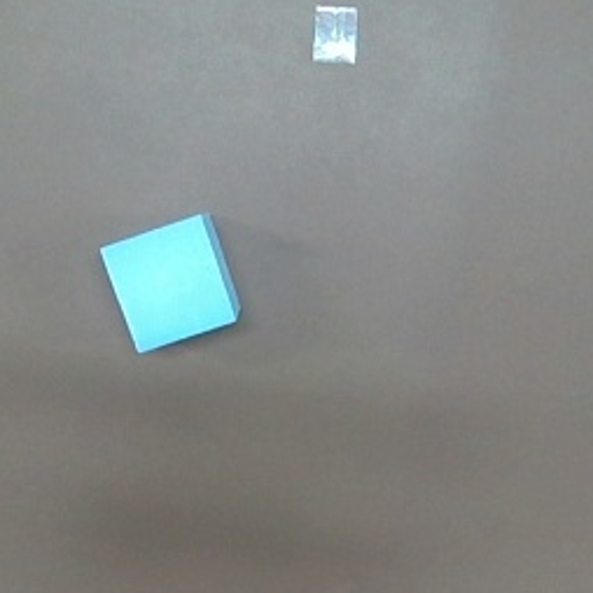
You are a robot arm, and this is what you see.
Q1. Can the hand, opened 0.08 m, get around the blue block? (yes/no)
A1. yes

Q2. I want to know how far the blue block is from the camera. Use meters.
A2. 0.500

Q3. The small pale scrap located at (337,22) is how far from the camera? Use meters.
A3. 0.510

